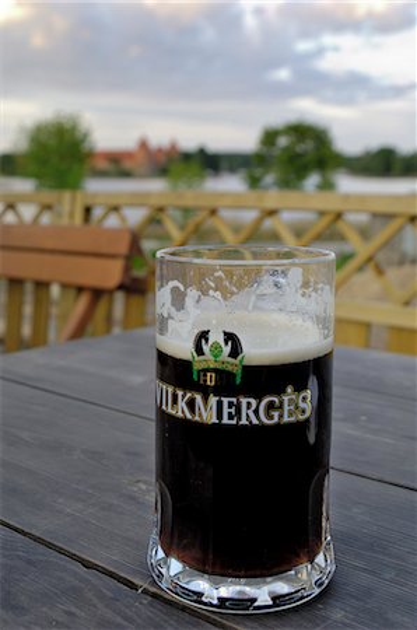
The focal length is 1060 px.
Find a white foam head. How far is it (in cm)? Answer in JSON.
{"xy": [251, 318], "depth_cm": 47.5}
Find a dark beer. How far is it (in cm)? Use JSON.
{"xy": [241, 459], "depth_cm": 46.1}
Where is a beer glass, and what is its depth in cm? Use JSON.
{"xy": [244, 424], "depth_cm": 45.7}
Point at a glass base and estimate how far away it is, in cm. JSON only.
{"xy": [242, 587], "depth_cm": 46.6}
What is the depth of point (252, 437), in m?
0.46
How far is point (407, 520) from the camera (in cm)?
56.3
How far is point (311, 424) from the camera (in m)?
0.48
